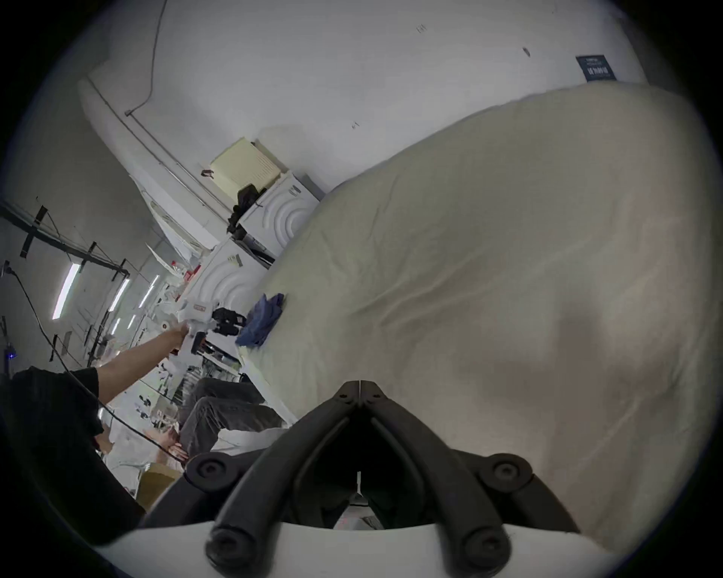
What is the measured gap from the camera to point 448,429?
5.48 inches

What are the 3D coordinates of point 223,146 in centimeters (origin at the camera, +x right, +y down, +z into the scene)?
(-131.6, -135.9, 145.6)

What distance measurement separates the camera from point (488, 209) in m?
0.253

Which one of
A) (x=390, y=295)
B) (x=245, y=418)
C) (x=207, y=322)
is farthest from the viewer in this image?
(x=245, y=418)

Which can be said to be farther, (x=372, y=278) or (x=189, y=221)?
(x=189, y=221)

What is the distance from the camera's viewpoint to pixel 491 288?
0.190 m

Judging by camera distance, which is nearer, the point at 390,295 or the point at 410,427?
the point at 410,427

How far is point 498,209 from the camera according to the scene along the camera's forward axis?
0.785 ft

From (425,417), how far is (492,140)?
22.21 inches

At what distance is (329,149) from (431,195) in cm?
112.9

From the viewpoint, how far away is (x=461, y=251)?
0.247 meters

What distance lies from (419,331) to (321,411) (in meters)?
0.165

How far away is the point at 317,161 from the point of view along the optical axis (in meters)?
1.315

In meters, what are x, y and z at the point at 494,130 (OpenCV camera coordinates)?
(0.350, -0.419, 0.389)

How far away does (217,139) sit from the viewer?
4.543 feet

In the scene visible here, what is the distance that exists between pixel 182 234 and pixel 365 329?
3.237m

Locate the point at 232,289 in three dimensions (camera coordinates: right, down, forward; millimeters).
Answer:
(-731, -2, 1067)

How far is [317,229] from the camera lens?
33.70 inches

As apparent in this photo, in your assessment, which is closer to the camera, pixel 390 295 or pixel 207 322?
pixel 390 295

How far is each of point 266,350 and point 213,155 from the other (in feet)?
7.670

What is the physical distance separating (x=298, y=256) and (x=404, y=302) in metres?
0.629

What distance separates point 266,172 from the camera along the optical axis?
1.331 meters

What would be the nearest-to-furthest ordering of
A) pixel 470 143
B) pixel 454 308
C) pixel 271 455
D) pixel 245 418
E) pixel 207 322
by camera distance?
pixel 271 455 < pixel 454 308 < pixel 470 143 < pixel 207 322 < pixel 245 418
